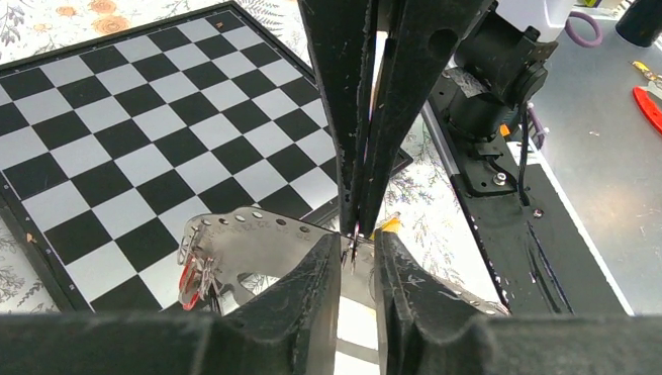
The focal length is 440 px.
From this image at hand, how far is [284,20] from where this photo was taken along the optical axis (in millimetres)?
583

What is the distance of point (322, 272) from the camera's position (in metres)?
0.102

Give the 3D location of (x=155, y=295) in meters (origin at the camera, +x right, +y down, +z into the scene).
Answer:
(-0.127, 0.079, 0.326)

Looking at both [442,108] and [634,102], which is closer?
[442,108]

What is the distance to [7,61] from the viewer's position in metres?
0.467

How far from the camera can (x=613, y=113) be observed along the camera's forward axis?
579mm

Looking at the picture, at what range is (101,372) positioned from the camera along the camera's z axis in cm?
3.2

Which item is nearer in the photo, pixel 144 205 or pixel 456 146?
pixel 144 205

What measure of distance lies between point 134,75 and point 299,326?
450 mm

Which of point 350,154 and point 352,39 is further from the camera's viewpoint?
point 350,154

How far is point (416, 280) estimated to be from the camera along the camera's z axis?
0.313 feet

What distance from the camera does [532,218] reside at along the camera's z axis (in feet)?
1.449

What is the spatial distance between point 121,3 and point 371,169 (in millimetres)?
542

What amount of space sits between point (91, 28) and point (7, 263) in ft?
0.962

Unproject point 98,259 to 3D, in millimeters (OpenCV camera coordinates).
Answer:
(-171, 53, 336)

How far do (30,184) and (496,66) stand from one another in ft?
1.346

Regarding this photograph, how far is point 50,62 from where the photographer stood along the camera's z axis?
44.8cm

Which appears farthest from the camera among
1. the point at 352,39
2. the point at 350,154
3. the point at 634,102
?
the point at 634,102

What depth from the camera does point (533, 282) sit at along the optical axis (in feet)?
1.308

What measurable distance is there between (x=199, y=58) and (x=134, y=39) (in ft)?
0.235

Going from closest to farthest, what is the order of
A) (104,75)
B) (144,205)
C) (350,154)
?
(350,154) < (144,205) < (104,75)

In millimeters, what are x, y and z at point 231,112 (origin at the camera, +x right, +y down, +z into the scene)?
(-98, -75, 443)

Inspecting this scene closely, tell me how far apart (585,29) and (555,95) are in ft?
0.742
